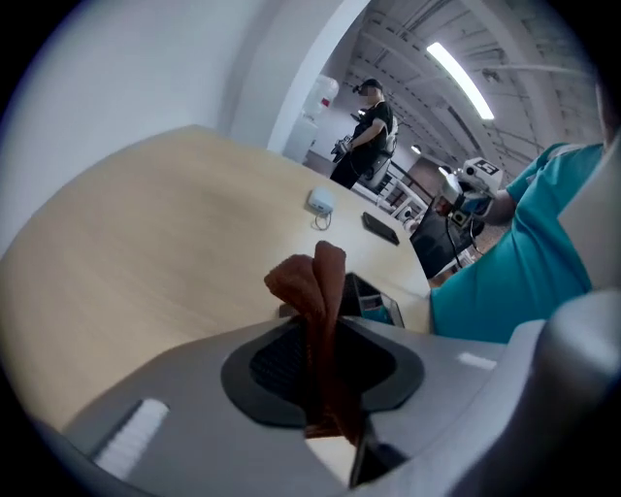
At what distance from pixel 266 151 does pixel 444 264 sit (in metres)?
1.335

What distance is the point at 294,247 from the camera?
0.816ft

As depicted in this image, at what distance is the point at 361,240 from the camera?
361 mm

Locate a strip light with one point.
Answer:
(465,80)

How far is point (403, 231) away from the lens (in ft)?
1.819

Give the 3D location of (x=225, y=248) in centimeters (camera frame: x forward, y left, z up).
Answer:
(18.7, 12.0, -0.2)

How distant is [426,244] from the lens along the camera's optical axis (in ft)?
2.901

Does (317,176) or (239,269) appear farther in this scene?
(317,176)

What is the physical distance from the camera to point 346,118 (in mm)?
3298

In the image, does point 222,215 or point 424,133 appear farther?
point 424,133

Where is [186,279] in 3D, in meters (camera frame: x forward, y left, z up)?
(0.140, 0.146, -0.037)

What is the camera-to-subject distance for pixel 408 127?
3441mm

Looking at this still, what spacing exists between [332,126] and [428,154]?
332.1 centimetres

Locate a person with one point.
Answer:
[365,131]

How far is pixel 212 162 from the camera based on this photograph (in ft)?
0.938

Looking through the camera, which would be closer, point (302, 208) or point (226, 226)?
point (226, 226)

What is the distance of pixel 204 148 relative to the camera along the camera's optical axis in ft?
1.011

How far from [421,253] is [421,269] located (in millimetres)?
661

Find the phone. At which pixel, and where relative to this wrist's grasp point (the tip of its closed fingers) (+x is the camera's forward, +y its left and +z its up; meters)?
(380, 228), offset (0.329, -0.212, 0.115)

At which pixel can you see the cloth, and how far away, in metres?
(316, 291), 0.103 metres

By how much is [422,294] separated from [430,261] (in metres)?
0.824
